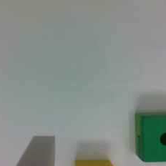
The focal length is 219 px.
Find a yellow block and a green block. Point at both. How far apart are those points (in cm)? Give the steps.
Yellow block: pixel (94, 164), depth ≈ 27.7 cm
Green block: pixel (157, 136), depth ≈ 26.5 cm
Offset across the image ≈ 8.3 cm
Depth offset = 27.7 − 26.5 = 1.2 cm
Straight-line distance = √(offset across the image² + depth offset²) = √(8.3² + 1.2²) = 8.4 cm
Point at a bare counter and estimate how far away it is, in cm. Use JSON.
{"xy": [58, 71], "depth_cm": 29.2}
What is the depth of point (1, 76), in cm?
29.1
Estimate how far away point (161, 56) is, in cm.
29.3
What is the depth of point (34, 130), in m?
0.293
